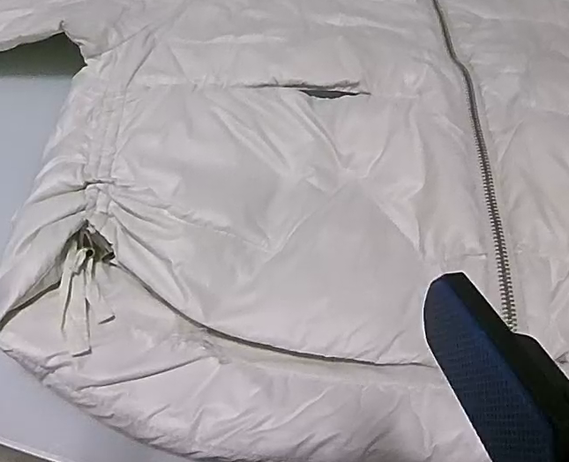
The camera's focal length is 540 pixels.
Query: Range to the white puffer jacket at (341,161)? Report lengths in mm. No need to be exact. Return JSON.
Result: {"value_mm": 359}
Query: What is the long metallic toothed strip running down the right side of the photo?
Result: A zipper
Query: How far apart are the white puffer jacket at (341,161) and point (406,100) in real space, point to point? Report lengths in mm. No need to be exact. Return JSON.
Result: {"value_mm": 86}
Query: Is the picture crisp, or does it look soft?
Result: It looks somewhat soft, with fine detail smoothed away.
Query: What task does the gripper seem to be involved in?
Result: It seems to be handling a jacket laid out flat, perhaps to fold or arrange it.
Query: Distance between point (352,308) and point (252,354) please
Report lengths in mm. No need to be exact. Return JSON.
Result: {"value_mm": 59}
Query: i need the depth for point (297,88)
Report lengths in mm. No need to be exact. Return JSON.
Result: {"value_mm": 394}
